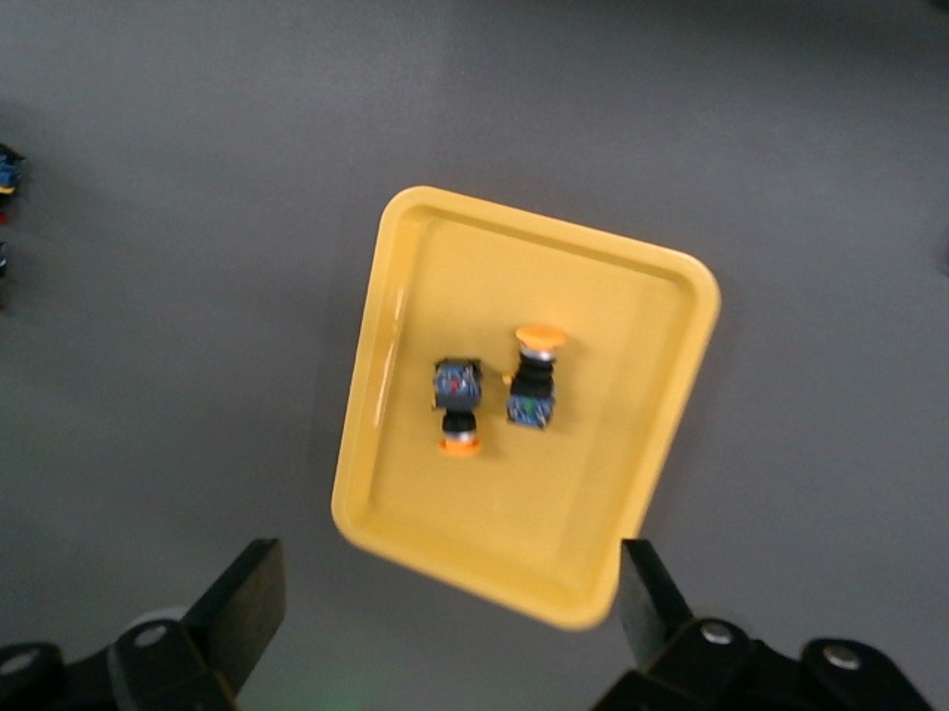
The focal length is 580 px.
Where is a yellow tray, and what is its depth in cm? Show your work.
Location: (522, 522)
Edges: (357, 352), (664, 454)
Span in the image = sqrt((664 - 357)^2 + (454 - 352)^2) = 324 px
Real span: about 26.4 cm
Depth = focal length * real span / span in the image = 580 * 26.4 / 324 = 47.3 cm
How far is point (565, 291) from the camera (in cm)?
46.1
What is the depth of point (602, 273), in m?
0.450
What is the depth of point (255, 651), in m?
0.133
